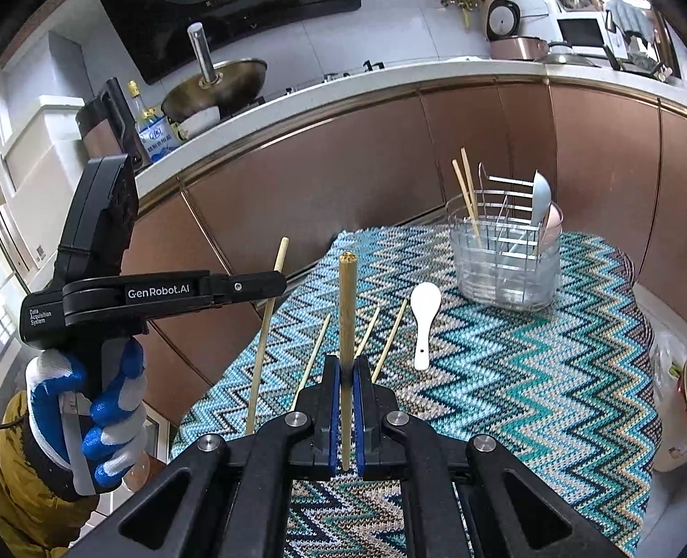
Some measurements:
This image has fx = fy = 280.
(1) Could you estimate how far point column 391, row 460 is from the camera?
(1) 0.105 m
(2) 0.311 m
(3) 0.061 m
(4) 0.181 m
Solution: 3
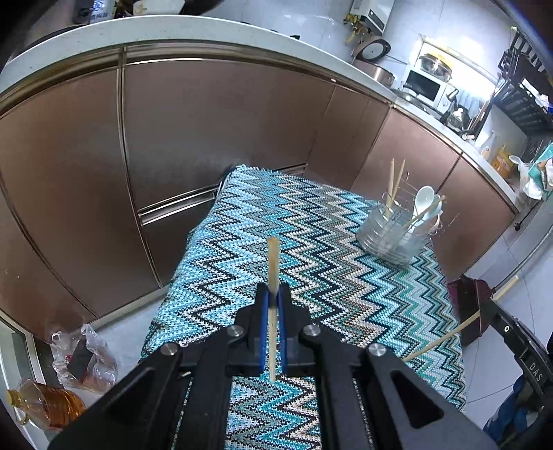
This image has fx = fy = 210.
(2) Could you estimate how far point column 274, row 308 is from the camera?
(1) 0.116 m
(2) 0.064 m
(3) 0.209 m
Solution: 1
